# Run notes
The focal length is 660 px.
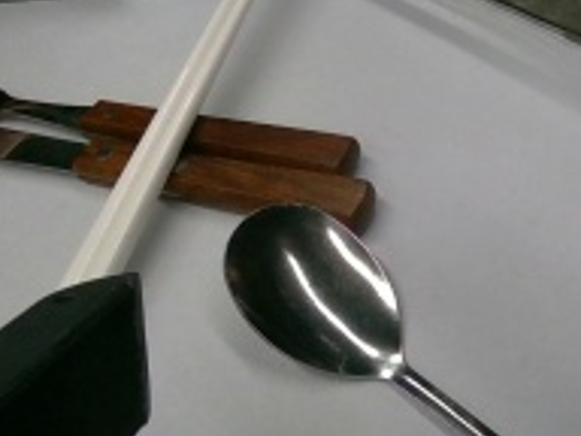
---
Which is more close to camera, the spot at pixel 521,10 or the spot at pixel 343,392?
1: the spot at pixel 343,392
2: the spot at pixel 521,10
1: the spot at pixel 343,392
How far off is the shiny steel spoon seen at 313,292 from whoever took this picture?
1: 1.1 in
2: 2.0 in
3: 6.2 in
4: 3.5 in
3: 6.2 in
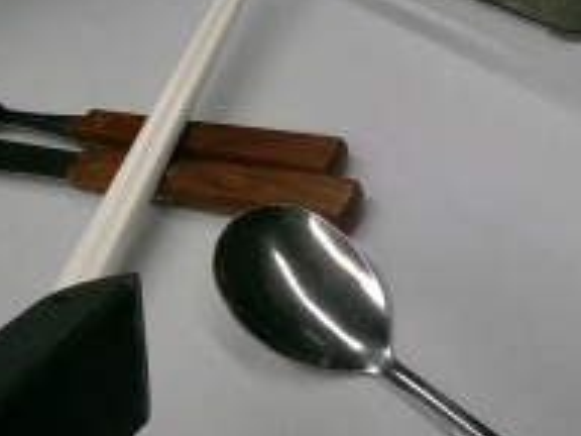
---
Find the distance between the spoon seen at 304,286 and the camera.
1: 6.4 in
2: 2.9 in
1: 6.4 in
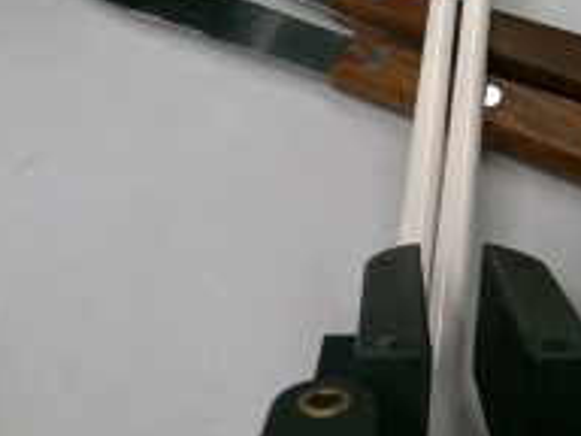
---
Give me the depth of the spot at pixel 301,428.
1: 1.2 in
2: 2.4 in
2: 2.4 in
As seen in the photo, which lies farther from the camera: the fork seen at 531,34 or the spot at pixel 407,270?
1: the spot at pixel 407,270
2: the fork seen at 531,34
2: the fork seen at 531,34
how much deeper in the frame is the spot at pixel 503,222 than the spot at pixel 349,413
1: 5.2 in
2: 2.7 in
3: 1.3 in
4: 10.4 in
2: 2.7 in
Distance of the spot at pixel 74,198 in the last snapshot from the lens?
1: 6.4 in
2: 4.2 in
1: 6.4 in
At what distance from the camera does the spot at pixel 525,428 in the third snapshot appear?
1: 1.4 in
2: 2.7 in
2: 2.7 in
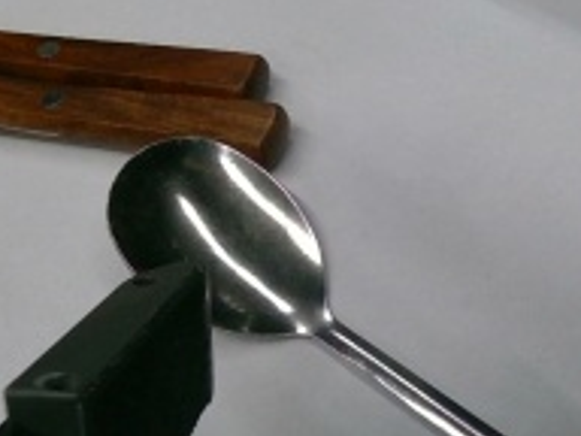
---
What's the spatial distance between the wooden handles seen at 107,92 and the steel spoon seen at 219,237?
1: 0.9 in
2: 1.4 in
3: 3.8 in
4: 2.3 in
4: 2.3 in
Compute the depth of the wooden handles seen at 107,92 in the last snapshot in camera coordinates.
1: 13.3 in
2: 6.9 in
2: 6.9 in
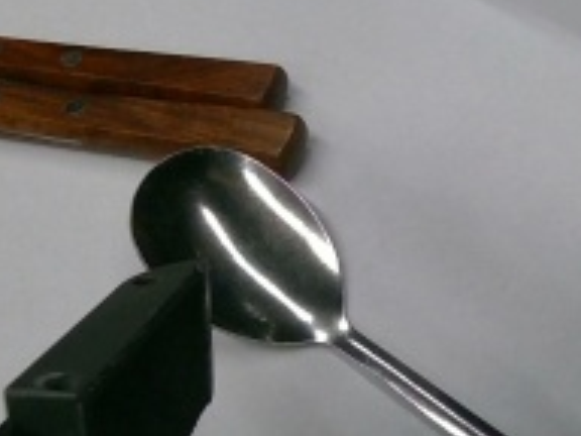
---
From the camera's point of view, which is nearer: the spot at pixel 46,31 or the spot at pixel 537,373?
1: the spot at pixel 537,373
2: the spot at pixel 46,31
1: the spot at pixel 537,373
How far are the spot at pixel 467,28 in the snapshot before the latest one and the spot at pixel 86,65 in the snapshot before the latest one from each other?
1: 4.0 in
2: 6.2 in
1: 4.0 in
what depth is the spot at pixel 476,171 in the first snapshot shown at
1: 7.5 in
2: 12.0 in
1: 7.5 in
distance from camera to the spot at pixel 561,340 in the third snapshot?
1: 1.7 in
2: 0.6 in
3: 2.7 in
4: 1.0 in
3: 2.7 in
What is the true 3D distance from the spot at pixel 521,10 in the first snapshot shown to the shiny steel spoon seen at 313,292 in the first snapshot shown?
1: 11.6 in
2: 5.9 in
2: 5.9 in
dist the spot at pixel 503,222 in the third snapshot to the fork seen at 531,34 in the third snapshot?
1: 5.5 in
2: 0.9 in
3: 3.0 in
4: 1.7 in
4: 1.7 in
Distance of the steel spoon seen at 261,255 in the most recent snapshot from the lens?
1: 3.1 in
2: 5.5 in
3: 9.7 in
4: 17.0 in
2: 5.5 in
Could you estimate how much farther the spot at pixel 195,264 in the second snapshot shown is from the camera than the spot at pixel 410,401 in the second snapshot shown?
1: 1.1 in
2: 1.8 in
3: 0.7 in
2: 1.8 in
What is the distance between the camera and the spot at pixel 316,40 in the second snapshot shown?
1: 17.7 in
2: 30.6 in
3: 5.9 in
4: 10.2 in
4: 10.2 in
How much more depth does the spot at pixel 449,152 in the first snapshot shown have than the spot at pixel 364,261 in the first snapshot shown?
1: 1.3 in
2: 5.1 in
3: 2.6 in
1: 1.3 in
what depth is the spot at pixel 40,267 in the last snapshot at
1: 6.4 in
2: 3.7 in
1: 6.4 in
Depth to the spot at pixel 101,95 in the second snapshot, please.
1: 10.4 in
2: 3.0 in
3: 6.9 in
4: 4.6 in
1: 10.4 in
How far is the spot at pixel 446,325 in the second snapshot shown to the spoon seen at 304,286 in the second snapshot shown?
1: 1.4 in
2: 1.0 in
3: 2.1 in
1: 1.4 in
